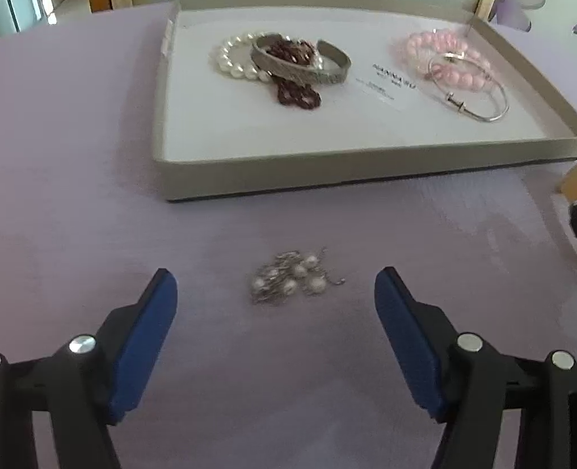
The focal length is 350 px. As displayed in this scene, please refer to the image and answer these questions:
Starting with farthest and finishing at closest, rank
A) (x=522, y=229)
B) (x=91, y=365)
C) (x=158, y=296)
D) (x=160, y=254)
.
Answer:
(x=522, y=229) → (x=160, y=254) → (x=158, y=296) → (x=91, y=365)

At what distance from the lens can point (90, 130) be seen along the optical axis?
0.17 metres

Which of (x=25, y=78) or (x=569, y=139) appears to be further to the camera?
(x=25, y=78)

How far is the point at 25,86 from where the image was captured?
0.19m

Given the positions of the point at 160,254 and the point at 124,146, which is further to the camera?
the point at 124,146

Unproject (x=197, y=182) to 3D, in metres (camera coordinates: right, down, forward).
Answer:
(-0.038, -0.021, 0.142)

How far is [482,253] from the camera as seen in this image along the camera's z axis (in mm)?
152

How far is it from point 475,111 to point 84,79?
0.28m

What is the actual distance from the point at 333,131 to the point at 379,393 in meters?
0.13

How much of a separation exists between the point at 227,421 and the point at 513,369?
90 millimetres

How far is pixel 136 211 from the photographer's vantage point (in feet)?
0.48

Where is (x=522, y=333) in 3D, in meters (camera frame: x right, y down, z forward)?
(0.108, 0.050, 0.131)

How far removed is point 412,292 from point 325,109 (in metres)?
0.12

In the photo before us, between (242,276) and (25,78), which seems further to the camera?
(25,78)

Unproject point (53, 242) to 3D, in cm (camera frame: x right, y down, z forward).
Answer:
(-10.6, 0.7, 13.3)

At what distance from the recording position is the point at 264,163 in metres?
0.14

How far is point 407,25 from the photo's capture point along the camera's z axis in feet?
0.89

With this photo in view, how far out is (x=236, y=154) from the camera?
0.17 metres

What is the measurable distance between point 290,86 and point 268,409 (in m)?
0.17

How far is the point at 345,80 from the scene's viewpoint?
211 mm

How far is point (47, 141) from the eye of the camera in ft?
0.54

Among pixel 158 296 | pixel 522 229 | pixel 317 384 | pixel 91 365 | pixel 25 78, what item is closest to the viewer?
pixel 91 365

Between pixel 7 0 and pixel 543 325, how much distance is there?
250.0 centimetres
